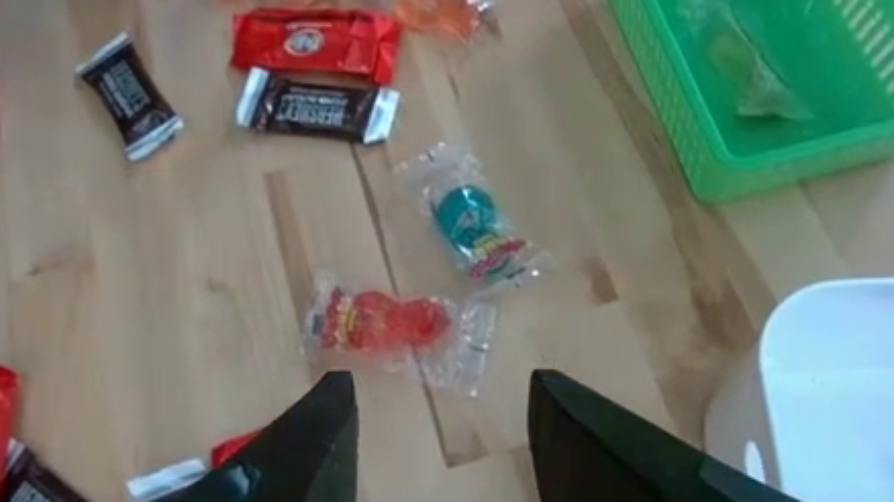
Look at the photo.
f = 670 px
### Under 53 cm from my fingertips to the green basket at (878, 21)? True or false?
True.

